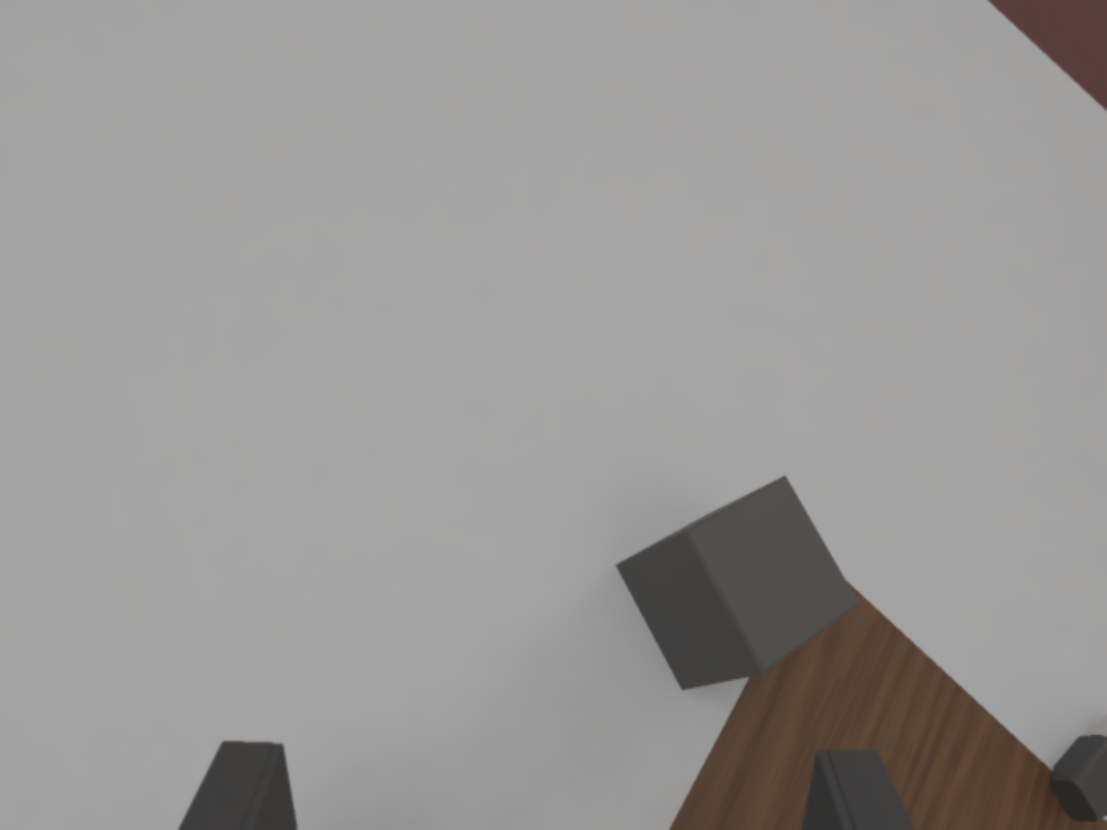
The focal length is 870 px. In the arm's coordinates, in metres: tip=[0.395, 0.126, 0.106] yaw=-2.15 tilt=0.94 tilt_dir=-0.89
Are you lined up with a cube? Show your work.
Cube: pixel (738, 587)
Where the gripper would land if lowered vertically: (388, 793)
Gap right in the picture ≈ 0.065 m
Gap up in the picture ≈ 0.043 m
Picture right, in the arm's axes = (cos(yaw), sin(yaw)) = (cos(-2.15), sin(-2.15)) = (-0.547, -0.837)
Picture up, in the arm's axes = (-sin(yaw), cos(yaw)) = (0.837, -0.547)
Move = gap right * picture right + gap up * picture up = 0.065 * (-0.547, -0.837) + 0.043 * (0.837, -0.547) = (0.000, -0.078) m
Target = tip + move = (0.395, 0.126) + (0.000, -0.078) = (0.395, 0.048) m
Length of the move = sqrt(0.000^2 + (-0.078)^2) = 0.078 m
Lined up (within 0.02 m)? 0.078 >= 0.02, so no
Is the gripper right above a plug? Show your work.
Plug: pixel (1083, 776)
Where the gripper would land if lowered vertically: (388, 793)
Gap right in the picture ≈ 0.190 m
Gap up in the picture ≈ 0.009 m
Picture right, in the arm's axes = (cos(yaw), sin(yaw)) = (cos(-2.15), sin(-2.15)) = (-0.547, -0.837)
Picture up, in the arm's axes = (-sin(yaw), cos(yaw)) = (0.837, -0.547)
Move = gap right * picture right + gap up * picture up = 0.190 * (-0.547, -0.837) + 0.009 * (0.837, -0.547) = (-0.096, -0.164) m
Target = tip + move = (0.395, 0.126) + (-0.096, -0.164) = (0.299, -0.038) m
Length of the move = sqrt((-0.096)^2 + (-0.164)^2) = 0.190 m
Lined up (within 0.02 m)? 0.190 >= 0.02, so no
